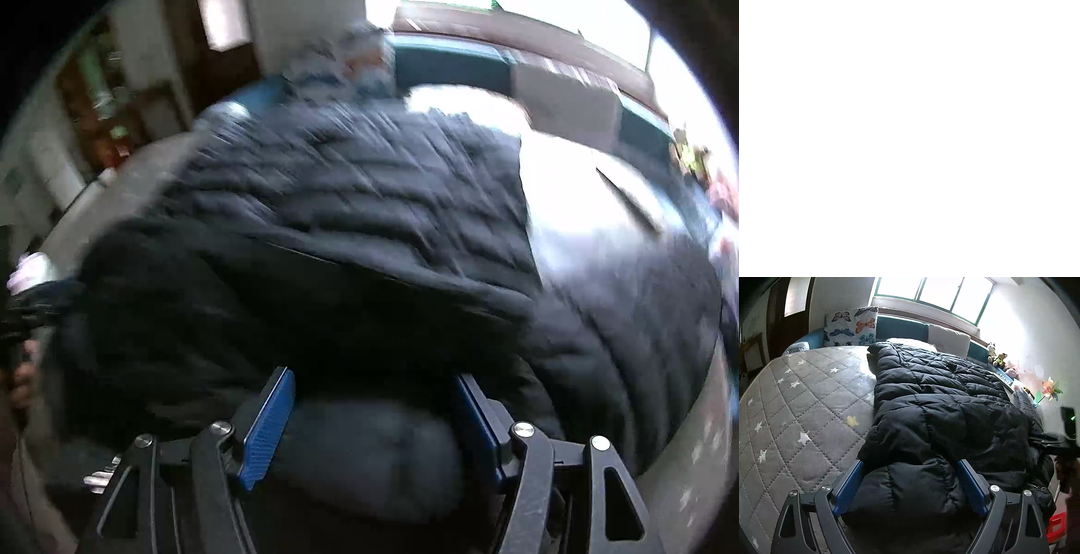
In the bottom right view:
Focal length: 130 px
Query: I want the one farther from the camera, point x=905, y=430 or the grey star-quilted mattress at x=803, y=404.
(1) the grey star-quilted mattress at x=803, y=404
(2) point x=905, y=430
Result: (1)
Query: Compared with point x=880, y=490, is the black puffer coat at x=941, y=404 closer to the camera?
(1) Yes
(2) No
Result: (2)
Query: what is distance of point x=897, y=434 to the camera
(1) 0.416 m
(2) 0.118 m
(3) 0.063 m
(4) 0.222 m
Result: (2)
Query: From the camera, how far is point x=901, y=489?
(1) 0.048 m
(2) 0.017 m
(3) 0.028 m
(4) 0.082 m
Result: (4)
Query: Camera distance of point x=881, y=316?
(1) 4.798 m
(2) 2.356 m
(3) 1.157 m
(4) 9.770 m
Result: (3)
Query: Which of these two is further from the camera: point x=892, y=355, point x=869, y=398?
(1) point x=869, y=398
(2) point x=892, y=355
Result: (2)
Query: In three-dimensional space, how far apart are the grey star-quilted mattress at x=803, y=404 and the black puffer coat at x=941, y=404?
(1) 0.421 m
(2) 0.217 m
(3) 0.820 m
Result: (2)
